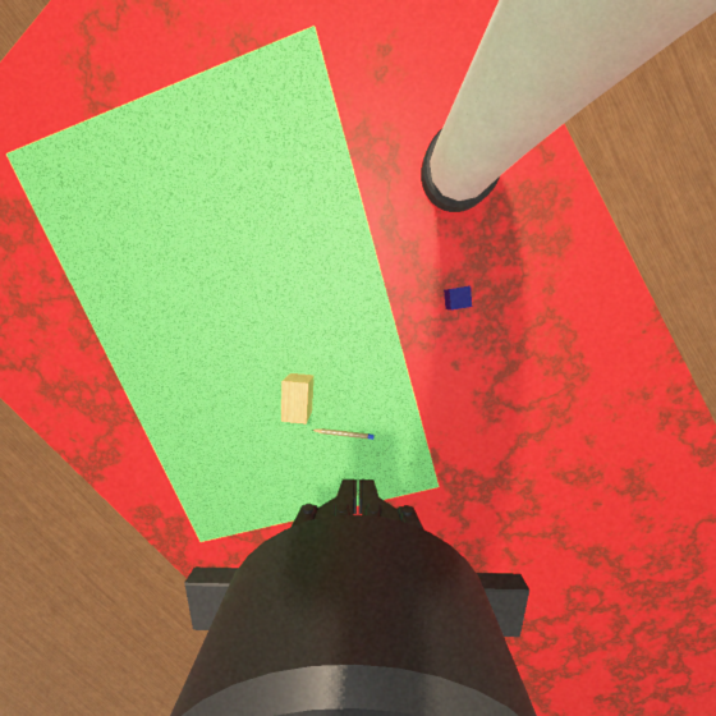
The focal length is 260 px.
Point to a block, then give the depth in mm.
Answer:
(297, 398), 345 mm

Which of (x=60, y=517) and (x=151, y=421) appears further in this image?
(x=60, y=517)

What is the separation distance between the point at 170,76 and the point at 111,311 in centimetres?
29.8

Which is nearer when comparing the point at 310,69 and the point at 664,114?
the point at 310,69

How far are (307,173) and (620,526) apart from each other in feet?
2.253

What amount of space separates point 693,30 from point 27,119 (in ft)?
6.136

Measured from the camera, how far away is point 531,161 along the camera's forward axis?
313 mm

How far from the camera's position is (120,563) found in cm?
150.2

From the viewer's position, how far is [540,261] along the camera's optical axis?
13.23 inches

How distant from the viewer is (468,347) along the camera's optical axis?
362mm

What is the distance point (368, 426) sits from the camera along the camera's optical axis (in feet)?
1.286

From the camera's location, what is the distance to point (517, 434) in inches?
15.23

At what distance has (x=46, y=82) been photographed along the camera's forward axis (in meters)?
0.313

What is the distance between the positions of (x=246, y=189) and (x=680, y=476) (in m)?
0.732

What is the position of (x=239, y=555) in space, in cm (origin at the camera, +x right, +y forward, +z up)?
(-20.2, 45.2, -33.8)

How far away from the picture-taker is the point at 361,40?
0.965ft

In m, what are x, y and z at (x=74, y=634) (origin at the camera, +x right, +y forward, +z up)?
(-1.754, 1.636, -1.714)

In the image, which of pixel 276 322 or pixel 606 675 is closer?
pixel 276 322

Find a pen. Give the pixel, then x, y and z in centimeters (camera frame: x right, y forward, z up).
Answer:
[345,434], at (-1.8, 38.8, -11.2)
